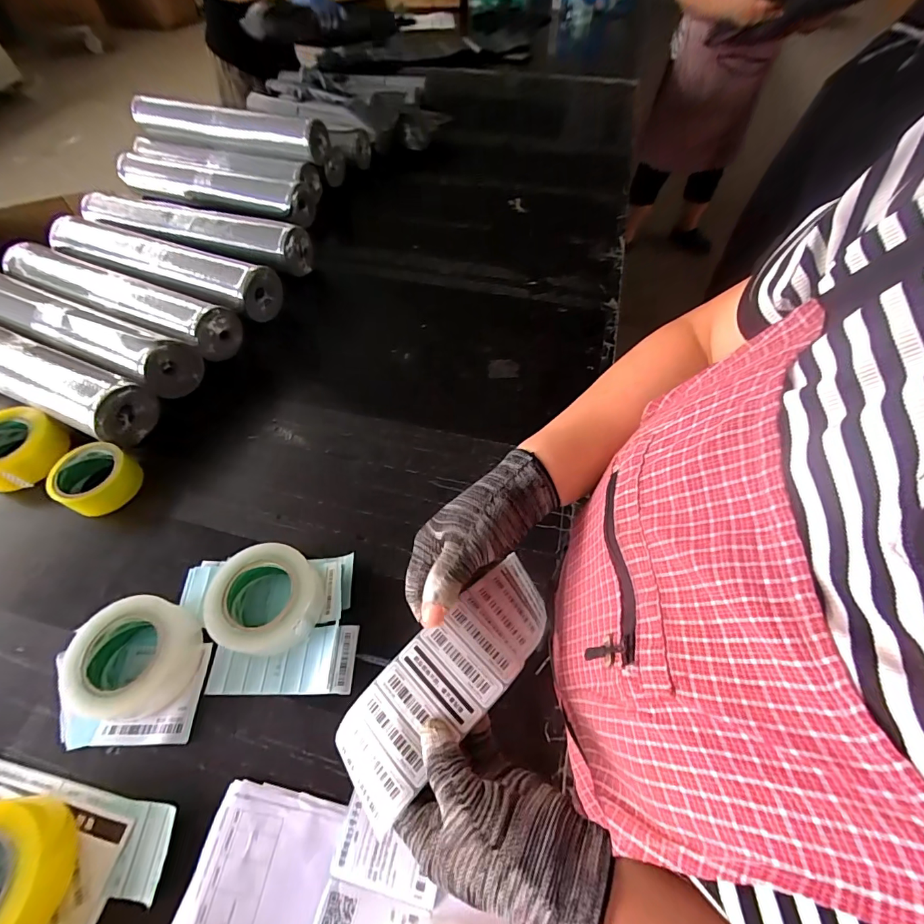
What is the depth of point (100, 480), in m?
0.594
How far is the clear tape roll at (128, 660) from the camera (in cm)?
49.2
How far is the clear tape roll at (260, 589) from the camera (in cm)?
51.9
